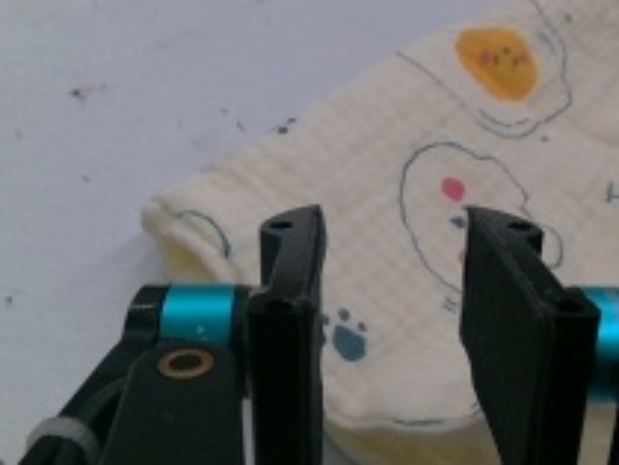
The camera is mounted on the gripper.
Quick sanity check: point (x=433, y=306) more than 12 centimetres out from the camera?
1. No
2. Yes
2
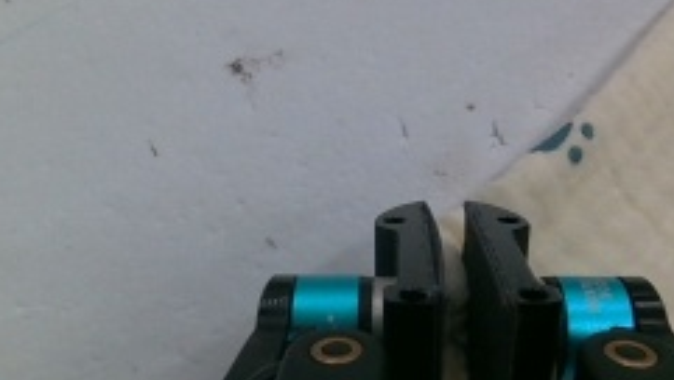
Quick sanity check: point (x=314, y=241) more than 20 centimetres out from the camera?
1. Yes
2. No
2
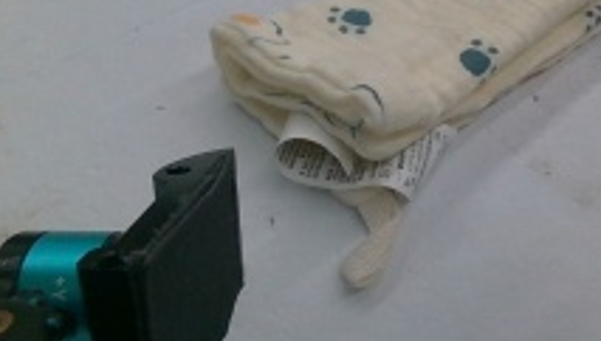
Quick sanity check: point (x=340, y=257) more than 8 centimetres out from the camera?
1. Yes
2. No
1
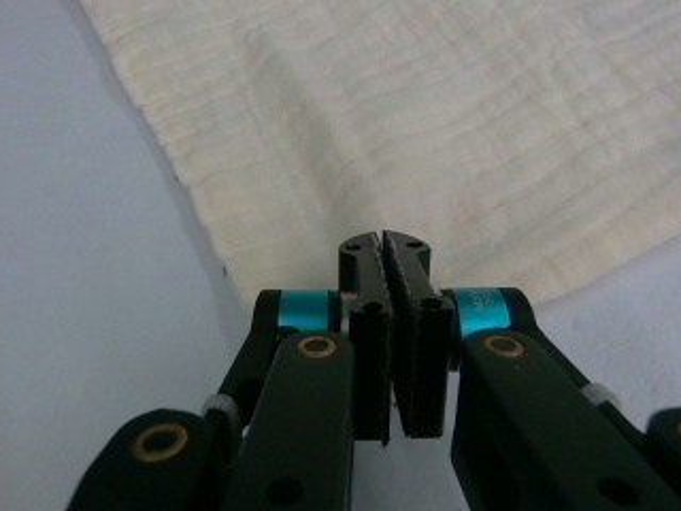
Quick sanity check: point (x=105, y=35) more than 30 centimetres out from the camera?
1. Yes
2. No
2
